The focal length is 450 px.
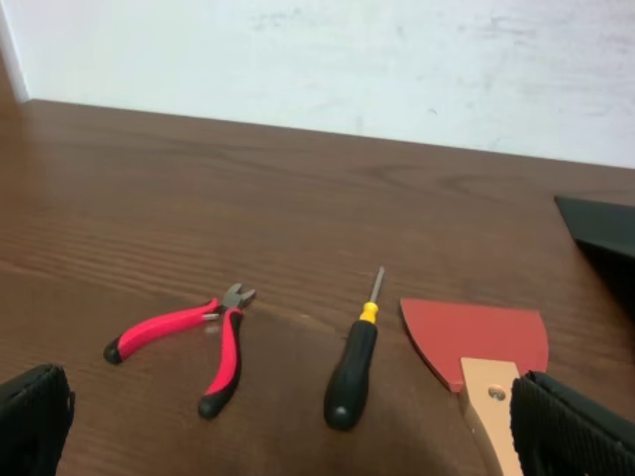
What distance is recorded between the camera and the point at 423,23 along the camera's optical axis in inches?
20.07

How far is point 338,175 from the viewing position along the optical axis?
0.512 metres

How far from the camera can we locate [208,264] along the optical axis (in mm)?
372

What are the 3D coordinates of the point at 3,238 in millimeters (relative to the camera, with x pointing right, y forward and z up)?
(-278, 384, 0)

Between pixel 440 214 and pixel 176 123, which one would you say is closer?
pixel 440 214

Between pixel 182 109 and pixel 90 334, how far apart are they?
1.338ft

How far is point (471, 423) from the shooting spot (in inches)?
10.38

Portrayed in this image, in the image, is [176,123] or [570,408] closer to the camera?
[570,408]

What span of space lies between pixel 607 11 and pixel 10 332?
2.021ft

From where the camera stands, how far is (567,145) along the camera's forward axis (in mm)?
561

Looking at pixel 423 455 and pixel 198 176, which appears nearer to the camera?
pixel 423 455

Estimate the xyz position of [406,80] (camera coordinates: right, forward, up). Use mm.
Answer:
(107, 549, 190)

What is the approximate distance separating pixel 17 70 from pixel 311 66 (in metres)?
0.438

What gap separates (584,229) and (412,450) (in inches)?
12.00

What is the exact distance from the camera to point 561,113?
0.541 m

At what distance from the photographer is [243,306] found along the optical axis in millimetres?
332

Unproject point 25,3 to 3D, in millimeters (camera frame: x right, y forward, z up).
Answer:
(-390, 577, 314)

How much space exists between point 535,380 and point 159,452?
0.705 feet

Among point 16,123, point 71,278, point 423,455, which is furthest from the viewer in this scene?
point 16,123

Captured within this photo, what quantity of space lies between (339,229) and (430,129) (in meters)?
0.236

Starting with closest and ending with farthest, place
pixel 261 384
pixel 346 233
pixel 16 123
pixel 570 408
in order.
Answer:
pixel 570 408 < pixel 261 384 < pixel 346 233 < pixel 16 123

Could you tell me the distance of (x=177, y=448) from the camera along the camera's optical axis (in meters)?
0.242

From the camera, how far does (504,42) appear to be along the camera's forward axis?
50.8cm
